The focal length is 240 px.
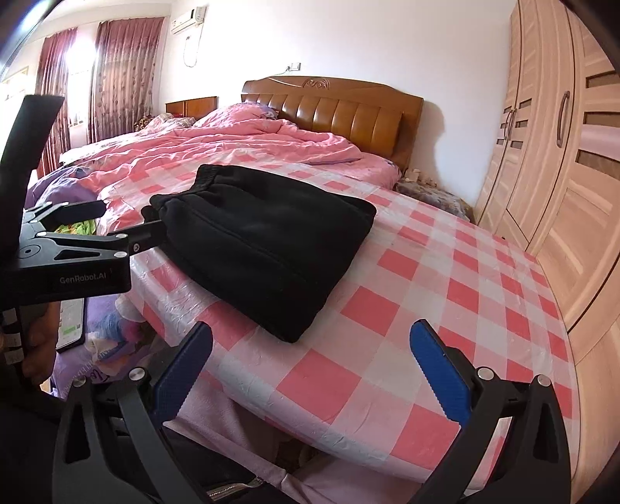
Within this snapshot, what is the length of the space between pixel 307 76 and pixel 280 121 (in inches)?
24.84

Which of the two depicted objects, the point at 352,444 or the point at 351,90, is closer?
the point at 352,444

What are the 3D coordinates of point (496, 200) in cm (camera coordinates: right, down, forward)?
(102.5, -32.2, 101.9)

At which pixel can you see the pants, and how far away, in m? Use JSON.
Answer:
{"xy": [264, 241], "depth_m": 0.255}

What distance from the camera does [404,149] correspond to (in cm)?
160.4

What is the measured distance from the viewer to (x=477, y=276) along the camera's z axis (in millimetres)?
353

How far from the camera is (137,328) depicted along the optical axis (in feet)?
1.025

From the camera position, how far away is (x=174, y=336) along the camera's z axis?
0.800 feet

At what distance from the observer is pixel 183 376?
0.246 feet

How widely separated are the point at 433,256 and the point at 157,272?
436 mm

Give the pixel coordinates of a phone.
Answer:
[71,321]

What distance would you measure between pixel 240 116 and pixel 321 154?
2.877 ft

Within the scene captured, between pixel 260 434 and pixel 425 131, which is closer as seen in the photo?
pixel 260 434

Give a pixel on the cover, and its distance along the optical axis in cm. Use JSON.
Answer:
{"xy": [426, 290], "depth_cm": 31.1}

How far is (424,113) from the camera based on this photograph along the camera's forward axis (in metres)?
1.456

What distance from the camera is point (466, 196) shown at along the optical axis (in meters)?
1.573

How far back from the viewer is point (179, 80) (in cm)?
260.5

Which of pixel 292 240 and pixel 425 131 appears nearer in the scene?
pixel 292 240

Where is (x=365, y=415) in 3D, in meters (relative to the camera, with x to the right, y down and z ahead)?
(0.047, 0.137, 0.172)

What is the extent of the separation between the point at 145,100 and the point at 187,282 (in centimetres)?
484.0
